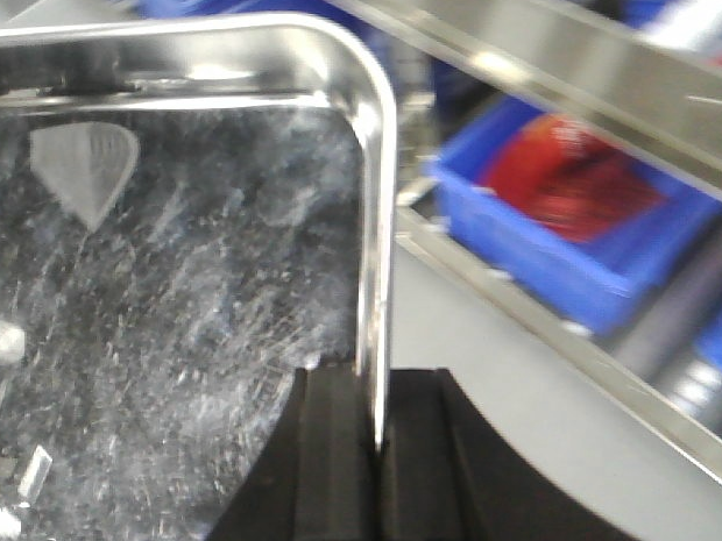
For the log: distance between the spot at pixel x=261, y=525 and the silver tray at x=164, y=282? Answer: 4.0 inches
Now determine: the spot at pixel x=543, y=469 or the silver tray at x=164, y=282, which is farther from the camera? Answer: the spot at pixel x=543, y=469
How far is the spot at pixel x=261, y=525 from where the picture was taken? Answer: 3.1 inches
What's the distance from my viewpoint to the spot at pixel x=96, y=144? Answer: 7.0 inches
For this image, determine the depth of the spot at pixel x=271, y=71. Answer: 6.6 inches
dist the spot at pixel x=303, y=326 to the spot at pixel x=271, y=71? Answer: 3.0 inches
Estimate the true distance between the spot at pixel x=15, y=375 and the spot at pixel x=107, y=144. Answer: 2.9 inches
